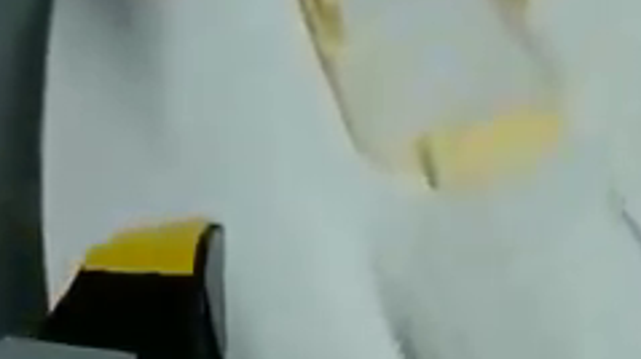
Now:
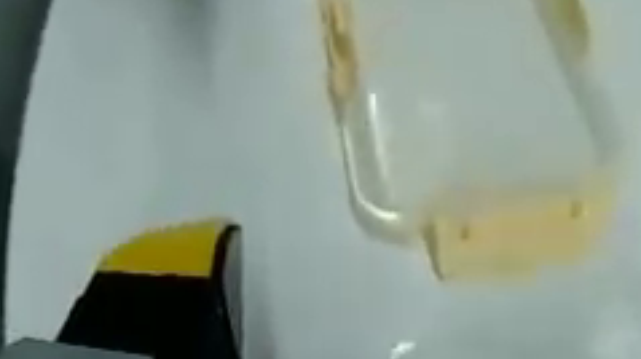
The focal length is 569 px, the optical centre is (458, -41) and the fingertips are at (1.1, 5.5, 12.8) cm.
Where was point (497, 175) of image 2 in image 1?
[469, 118]
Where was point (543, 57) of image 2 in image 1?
[495, 25]
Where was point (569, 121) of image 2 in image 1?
[524, 73]
